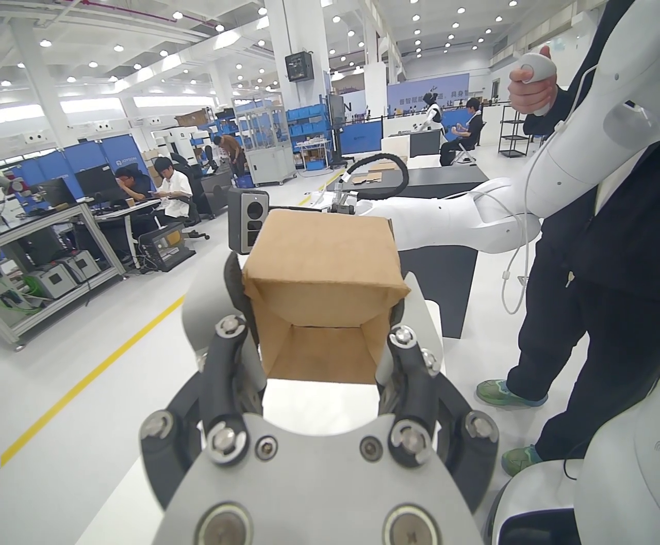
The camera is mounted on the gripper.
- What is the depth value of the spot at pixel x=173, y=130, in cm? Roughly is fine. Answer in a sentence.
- From the viewpoint of this photo, the spot at pixel x=173, y=130 is 366 centimeters away.
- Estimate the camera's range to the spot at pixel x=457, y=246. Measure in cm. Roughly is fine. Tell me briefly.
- The depth of the spot at pixel x=457, y=246 is 114 centimeters.
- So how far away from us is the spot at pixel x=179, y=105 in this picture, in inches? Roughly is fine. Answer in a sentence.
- The spot at pixel x=179, y=105 lies at roughly 233 inches from the camera.
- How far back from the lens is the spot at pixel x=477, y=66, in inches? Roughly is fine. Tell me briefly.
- The spot at pixel x=477, y=66 sits 226 inches from the camera.
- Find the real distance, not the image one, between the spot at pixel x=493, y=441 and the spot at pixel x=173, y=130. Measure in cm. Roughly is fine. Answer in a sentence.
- The vector from the spot at pixel x=493, y=441 to the spot at pixel x=173, y=130 has a length of 486 centimeters.
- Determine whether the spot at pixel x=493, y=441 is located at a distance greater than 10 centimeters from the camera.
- No.
